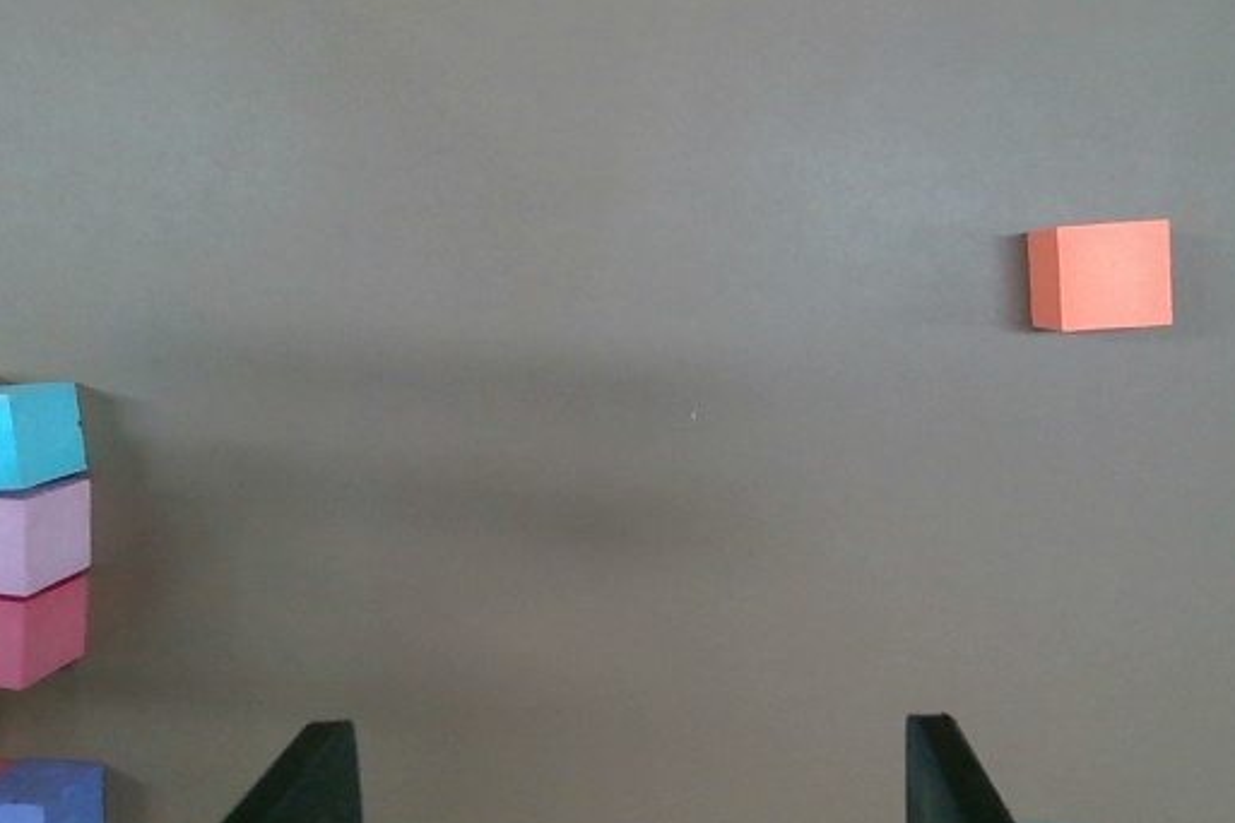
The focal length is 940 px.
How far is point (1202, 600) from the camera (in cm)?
59.4
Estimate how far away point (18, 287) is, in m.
0.63
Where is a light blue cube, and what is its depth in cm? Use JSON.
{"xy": [3, 436], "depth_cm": 57.1}
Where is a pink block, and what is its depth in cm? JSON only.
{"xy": [3, 545], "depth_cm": 58.0}
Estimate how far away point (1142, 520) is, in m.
0.59
